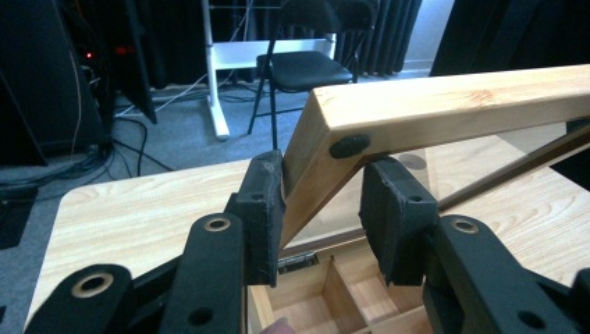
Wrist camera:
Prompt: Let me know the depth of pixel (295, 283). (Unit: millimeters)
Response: 285 mm.

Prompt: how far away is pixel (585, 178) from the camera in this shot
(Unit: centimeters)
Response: 102.7 cm.

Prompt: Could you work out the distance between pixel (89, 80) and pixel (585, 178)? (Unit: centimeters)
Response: 204.4 cm.

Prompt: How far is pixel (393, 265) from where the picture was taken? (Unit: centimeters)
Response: 7.7 cm.

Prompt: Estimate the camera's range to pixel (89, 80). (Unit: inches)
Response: 55.4 in.

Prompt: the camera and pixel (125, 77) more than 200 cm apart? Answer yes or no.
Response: No.

